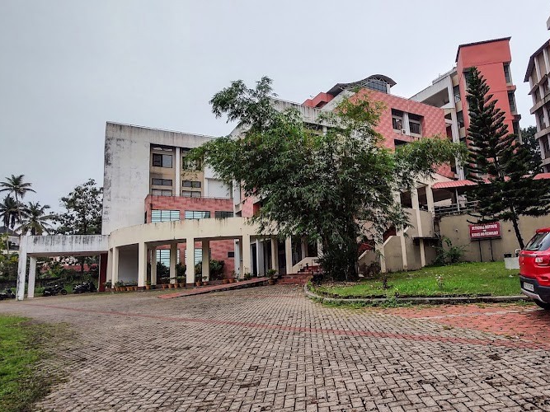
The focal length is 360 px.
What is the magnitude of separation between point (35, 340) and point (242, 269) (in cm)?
1718

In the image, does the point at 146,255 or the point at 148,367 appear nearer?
the point at 148,367

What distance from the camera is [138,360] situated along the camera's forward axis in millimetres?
5294

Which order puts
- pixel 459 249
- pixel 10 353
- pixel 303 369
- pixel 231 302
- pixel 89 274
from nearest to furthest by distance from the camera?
1. pixel 303 369
2. pixel 10 353
3. pixel 231 302
4. pixel 459 249
5. pixel 89 274

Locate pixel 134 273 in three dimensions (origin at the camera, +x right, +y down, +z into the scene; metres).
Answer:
(-11.99, 5.76, 31.45)

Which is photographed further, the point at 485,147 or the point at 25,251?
the point at 25,251

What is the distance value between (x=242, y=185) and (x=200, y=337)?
438 inches

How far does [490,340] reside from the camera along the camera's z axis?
4.78 metres

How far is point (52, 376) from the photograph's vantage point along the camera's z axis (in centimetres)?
480

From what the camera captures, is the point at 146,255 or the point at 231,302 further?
the point at 146,255

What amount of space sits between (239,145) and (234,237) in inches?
362

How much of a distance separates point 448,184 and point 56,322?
22956mm

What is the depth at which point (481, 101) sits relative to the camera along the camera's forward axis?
13504 mm

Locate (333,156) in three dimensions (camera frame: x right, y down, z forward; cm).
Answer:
(249, -208, 1522)

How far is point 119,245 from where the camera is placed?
1018 inches

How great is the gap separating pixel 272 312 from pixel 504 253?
56.6ft

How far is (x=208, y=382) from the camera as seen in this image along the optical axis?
4.05 metres

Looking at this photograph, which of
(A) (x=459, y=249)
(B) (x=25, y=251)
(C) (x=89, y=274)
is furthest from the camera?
(C) (x=89, y=274)

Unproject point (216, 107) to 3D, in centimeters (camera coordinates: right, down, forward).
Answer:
(-269, -456, 1683)

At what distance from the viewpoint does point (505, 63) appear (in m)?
30.6

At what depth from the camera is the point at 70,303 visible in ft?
58.0

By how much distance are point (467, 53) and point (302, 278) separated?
25304 millimetres

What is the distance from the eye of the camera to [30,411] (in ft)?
11.8
